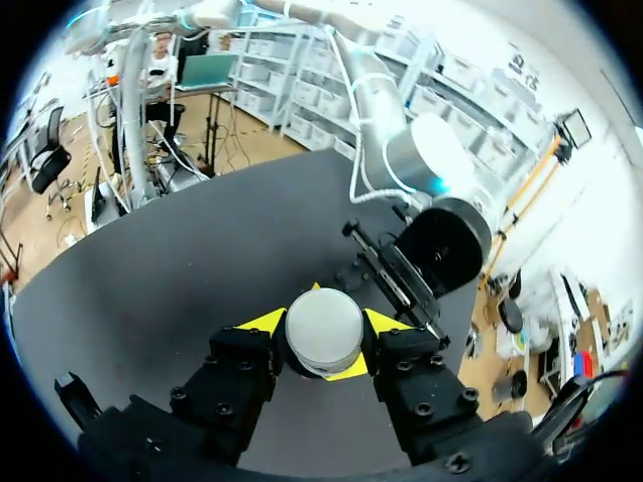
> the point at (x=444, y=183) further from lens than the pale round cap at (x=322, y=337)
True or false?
True.
